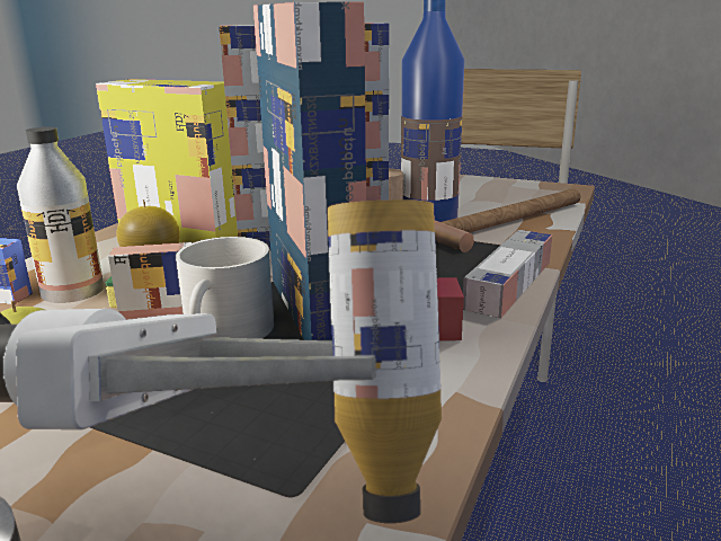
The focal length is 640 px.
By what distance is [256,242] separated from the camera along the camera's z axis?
0.653 meters

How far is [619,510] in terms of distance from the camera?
141.6cm

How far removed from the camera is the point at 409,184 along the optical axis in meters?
0.945

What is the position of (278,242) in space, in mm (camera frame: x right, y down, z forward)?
(-88, -30, 691)

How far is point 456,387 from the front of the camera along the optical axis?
547mm

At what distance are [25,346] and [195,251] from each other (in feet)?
1.170

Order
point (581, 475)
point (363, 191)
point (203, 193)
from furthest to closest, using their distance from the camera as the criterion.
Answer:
point (581, 475) → point (203, 193) → point (363, 191)

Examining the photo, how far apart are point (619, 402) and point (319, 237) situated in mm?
1508

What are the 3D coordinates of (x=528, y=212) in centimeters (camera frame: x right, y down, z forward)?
(25.2, -8.7, 96.5)

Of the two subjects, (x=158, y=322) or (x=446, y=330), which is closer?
(x=158, y=322)

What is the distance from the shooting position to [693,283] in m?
2.563

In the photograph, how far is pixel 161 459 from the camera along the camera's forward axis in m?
0.465

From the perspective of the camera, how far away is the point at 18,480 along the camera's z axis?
17.54 inches

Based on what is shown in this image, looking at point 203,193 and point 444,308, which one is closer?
point 444,308

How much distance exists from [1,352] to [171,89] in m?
0.517

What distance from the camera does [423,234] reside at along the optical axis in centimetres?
31.8

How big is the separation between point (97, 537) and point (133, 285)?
1.001 feet

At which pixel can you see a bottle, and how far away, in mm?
[433, 114], 893 mm

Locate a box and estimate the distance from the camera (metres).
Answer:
(171, 152), 0.837 metres
